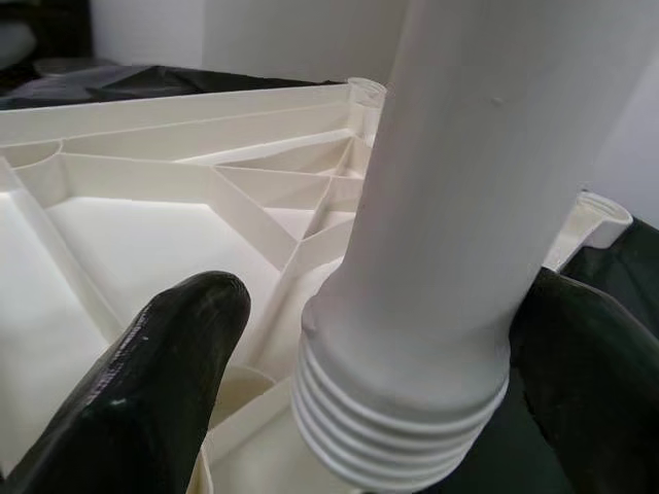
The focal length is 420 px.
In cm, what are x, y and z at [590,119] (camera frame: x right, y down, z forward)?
(3.9, -1.8, 6.2)

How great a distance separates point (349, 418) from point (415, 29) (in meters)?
0.07

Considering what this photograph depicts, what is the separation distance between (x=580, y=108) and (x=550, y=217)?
0.058 ft

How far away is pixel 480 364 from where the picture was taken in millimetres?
82

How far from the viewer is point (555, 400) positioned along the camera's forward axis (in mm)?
71

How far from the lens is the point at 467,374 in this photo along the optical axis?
8.0 cm

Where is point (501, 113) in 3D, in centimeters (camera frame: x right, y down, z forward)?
(2.5, -1.9, 6.1)

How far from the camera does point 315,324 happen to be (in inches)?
3.56

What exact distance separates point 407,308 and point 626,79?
4.9 cm

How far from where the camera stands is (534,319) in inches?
3.01

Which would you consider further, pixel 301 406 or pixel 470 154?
pixel 301 406

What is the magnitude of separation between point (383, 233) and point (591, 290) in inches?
1.50

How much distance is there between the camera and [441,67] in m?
0.06

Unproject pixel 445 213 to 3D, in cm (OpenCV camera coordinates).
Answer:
(1.9, -0.5, 6.8)

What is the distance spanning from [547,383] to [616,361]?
0.51 inches

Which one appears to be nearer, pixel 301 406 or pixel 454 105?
pixel 454 105

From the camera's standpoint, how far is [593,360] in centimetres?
6.5

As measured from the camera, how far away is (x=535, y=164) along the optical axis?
0.208 ft

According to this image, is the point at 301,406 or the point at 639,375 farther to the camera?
the point at 301,406

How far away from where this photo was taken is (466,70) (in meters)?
0.06
